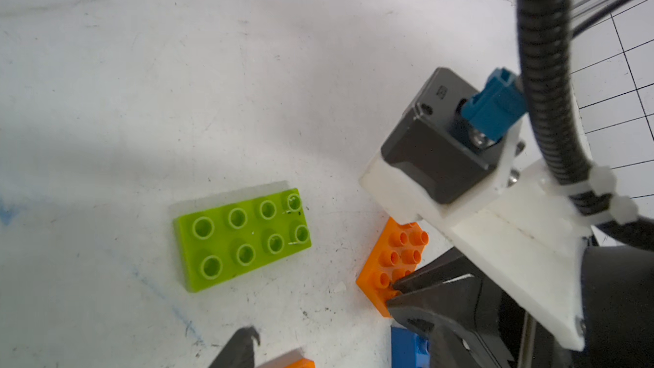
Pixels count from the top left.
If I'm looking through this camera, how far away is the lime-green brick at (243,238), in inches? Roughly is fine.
6 in.
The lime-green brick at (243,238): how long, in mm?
63 mm.
